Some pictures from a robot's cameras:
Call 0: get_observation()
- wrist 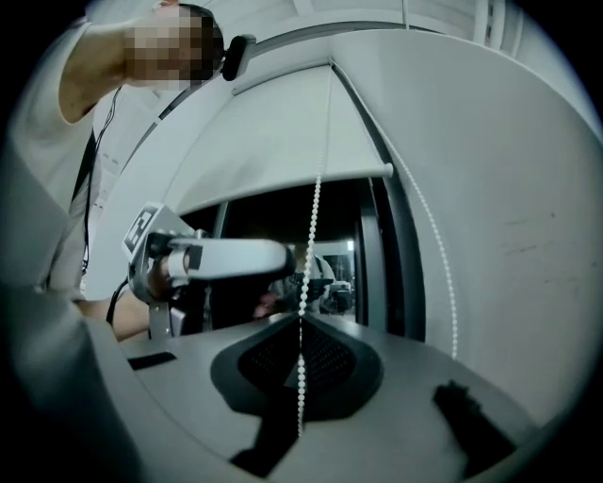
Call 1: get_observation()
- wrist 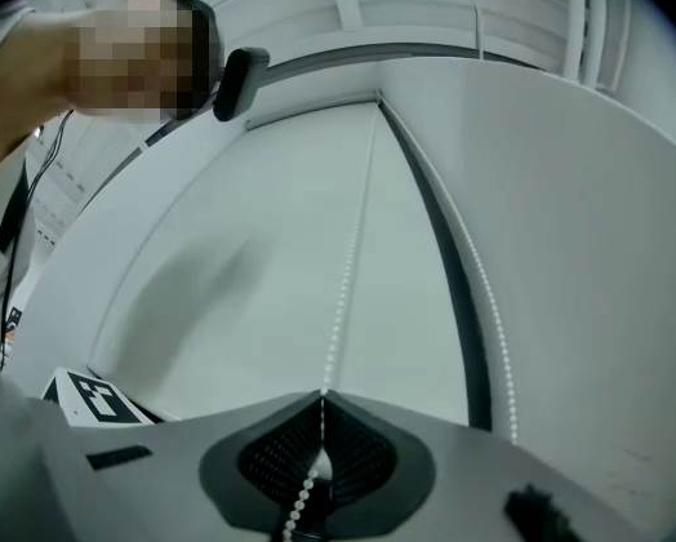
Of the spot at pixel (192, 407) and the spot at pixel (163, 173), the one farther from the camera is the spot at pixel (163, 173).
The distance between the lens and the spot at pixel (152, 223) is 18.2in.
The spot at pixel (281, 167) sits 18.7in from the camera.
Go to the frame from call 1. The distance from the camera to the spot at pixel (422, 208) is 11.9in.
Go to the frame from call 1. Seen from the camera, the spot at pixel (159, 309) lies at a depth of 10.4in.
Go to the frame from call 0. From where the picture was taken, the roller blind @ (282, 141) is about 12.1in away.
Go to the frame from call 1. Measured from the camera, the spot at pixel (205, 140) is 26.2in away.
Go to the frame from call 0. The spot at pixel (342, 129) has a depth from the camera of 10.7in.
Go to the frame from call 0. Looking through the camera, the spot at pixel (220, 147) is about 15.9in away.
